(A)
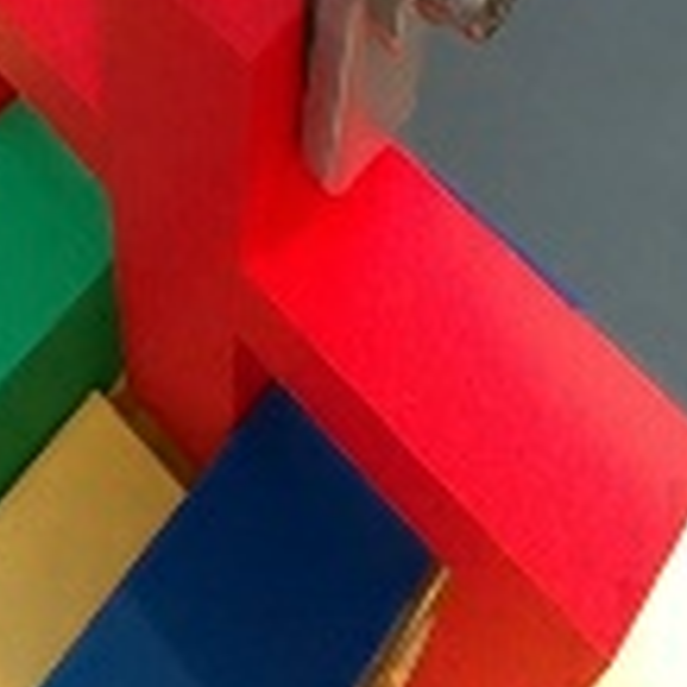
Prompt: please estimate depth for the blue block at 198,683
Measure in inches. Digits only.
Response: 6.2

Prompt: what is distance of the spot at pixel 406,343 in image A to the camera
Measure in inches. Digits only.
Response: 5.6

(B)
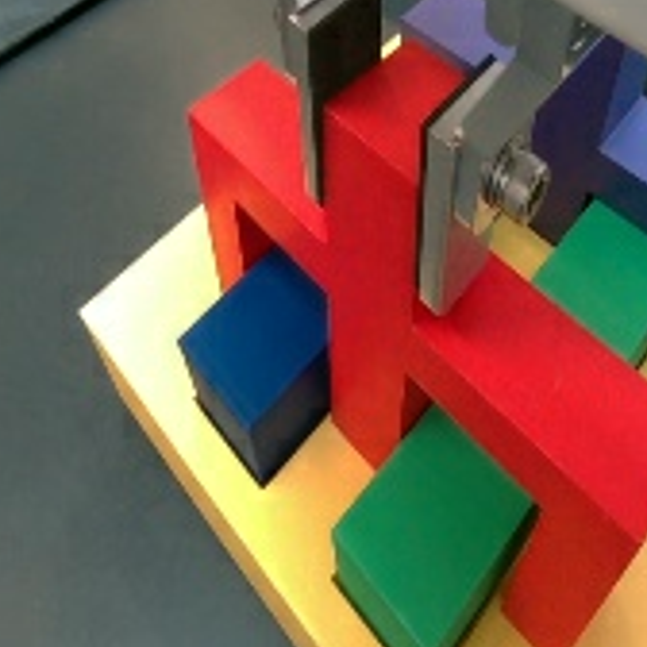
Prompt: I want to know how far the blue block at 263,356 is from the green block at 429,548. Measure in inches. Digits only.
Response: 2.7

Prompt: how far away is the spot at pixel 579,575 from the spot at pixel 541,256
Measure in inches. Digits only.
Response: 5.0

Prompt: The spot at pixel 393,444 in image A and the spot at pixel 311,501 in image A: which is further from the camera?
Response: spot at pixel 311,501 in image A

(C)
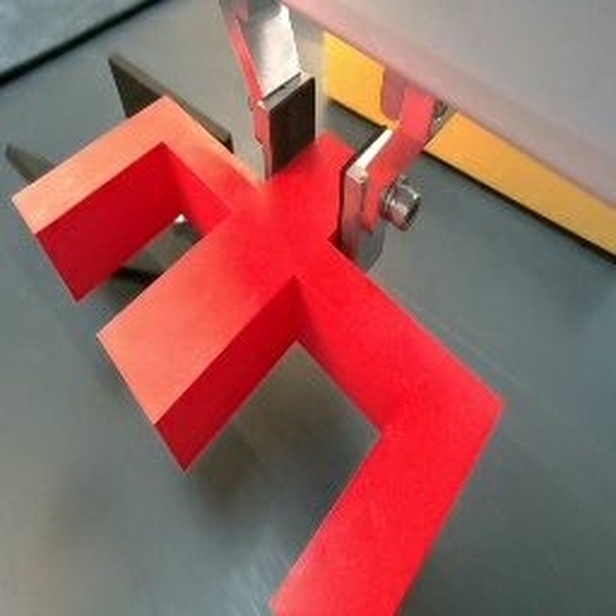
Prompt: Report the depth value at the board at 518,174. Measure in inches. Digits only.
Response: 9.3

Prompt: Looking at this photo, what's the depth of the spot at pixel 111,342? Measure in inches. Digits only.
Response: 4.6

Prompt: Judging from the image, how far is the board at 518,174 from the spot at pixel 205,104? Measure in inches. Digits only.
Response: 9.5

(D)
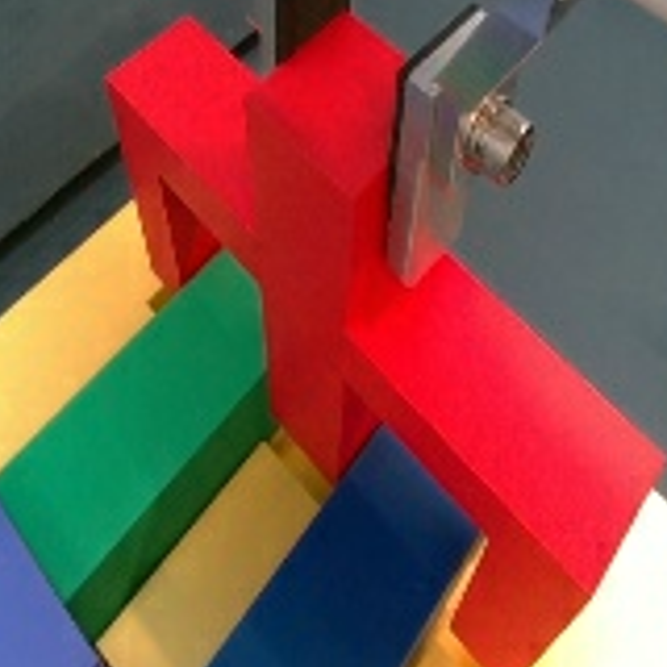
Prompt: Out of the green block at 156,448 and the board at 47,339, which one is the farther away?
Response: board

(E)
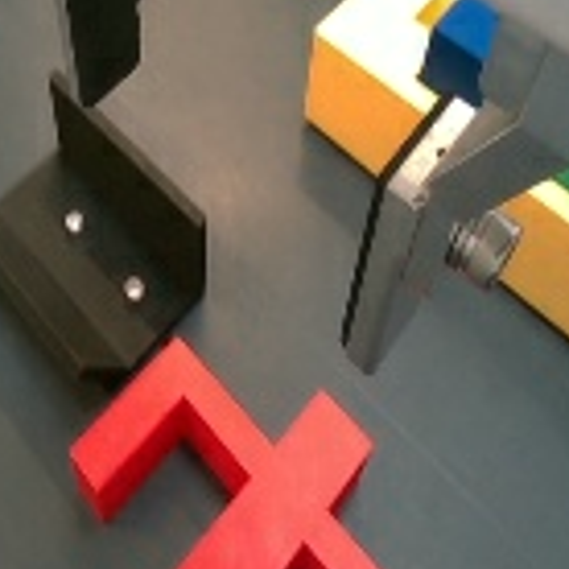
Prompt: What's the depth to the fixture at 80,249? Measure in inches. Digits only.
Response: 13.9

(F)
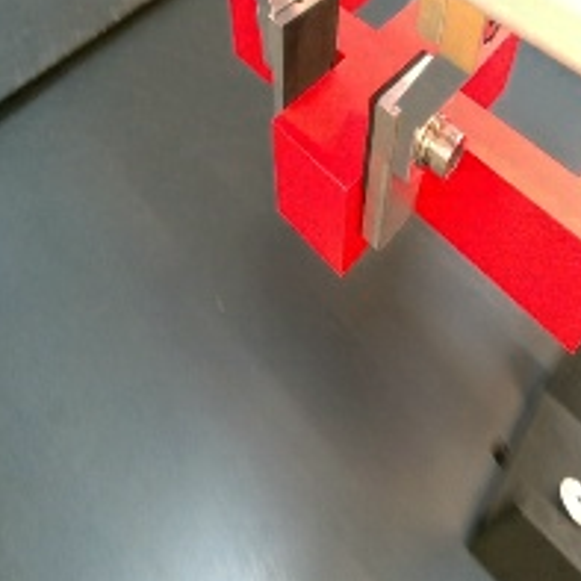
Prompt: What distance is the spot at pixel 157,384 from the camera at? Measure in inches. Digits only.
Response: 7.6

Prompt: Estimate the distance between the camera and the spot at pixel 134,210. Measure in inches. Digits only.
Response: 9.0

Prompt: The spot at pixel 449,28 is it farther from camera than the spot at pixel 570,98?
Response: No

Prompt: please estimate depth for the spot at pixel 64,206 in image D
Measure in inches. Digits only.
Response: 13.2

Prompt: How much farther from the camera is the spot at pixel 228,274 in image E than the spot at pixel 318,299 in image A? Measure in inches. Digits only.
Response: 8.7

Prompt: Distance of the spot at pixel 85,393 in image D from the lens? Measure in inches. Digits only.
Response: 7.8

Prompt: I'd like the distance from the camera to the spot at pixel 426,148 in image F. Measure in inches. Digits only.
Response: 4.8

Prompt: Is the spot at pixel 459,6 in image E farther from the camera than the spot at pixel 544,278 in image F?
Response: Yes

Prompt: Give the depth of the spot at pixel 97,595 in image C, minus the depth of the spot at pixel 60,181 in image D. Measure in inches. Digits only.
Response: -7.1

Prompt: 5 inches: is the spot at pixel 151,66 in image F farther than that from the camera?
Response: Yes

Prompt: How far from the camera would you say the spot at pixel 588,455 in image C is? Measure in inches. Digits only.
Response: 6.8

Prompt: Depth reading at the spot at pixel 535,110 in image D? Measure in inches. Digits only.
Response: 15.2

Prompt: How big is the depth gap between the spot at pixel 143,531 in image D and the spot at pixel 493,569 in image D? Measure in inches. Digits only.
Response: 1.6

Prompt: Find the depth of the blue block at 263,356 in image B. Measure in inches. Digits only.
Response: 7.7

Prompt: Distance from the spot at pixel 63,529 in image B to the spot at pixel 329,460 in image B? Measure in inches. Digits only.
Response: 5.1

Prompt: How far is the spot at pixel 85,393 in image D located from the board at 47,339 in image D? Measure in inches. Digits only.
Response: 2.0

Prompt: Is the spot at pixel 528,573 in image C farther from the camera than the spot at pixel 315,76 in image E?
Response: No

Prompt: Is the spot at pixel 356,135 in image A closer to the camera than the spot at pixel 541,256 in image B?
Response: Yes

